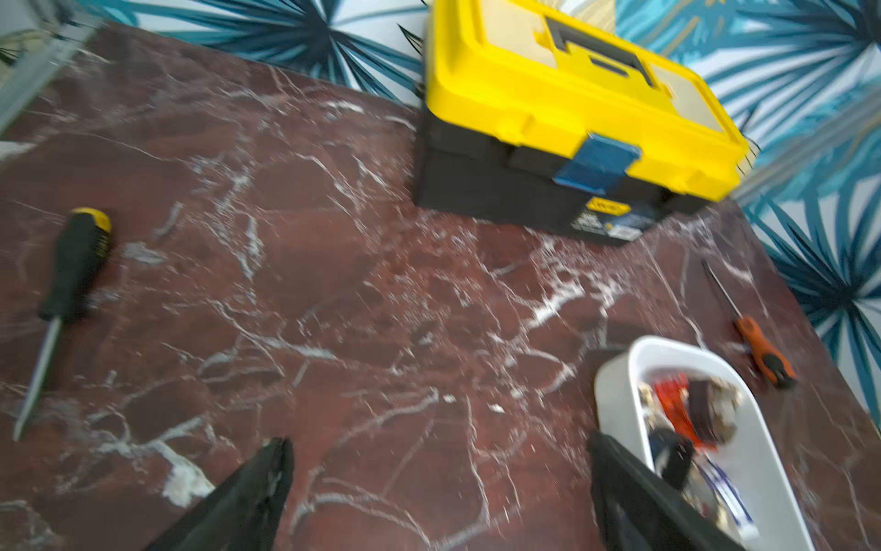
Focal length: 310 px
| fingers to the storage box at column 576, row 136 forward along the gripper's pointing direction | 24.3 centimeters |
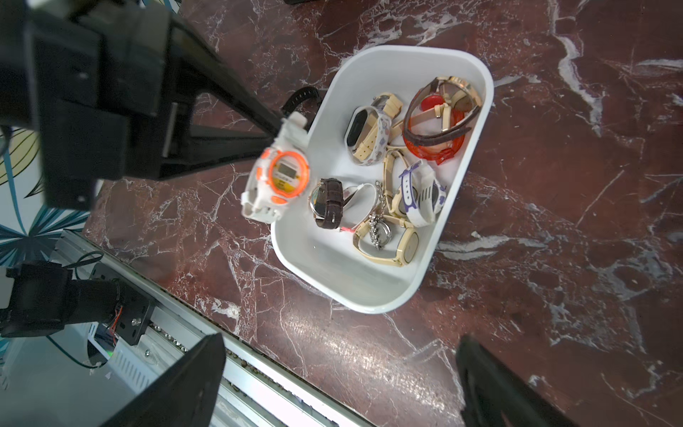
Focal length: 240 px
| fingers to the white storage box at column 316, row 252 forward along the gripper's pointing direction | 18.1 centimeters |
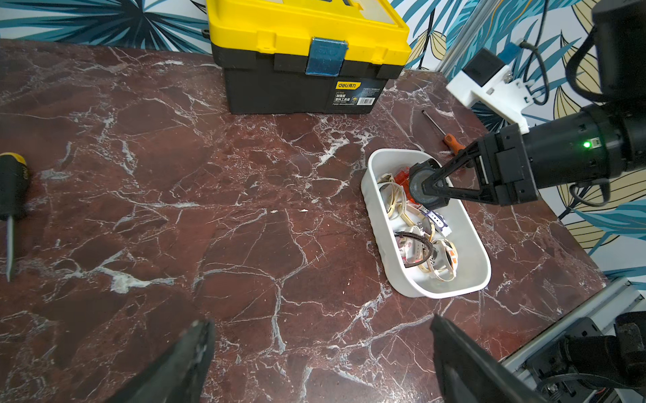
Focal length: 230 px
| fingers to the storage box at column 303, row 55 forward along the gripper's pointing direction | 36.8 centimeters |
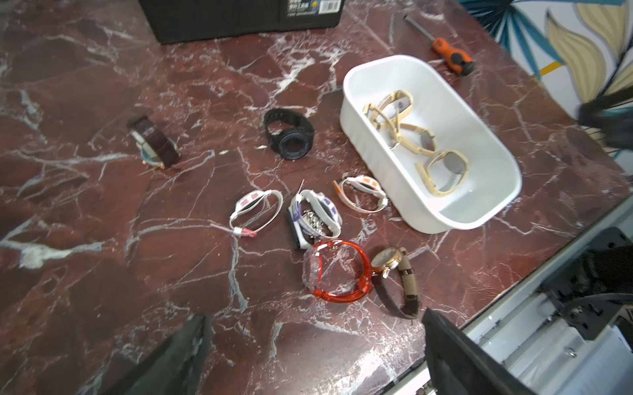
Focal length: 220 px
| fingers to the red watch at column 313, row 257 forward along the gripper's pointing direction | 11.2 centimeters |
